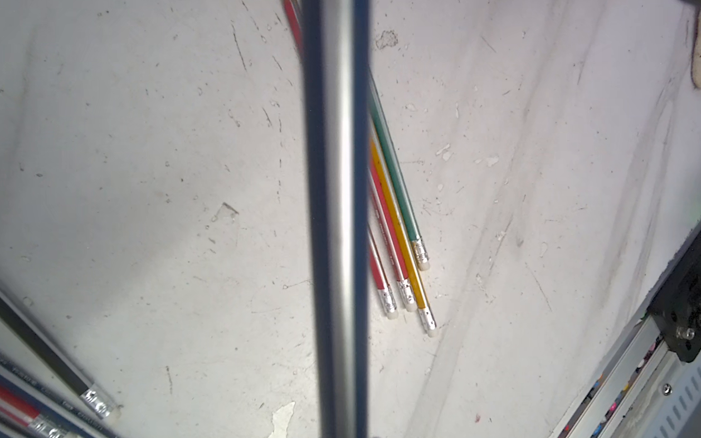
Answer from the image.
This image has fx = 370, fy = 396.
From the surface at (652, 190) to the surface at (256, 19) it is 32.5 centimeters.
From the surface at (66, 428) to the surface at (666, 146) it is 44.4 centimeters.
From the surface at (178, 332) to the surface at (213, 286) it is 2.6 centimeters.
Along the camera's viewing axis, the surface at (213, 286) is 18.7 centimeters out.
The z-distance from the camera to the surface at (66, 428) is 16.3 centimeters.
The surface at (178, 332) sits 18.1 centimeters from the camera.
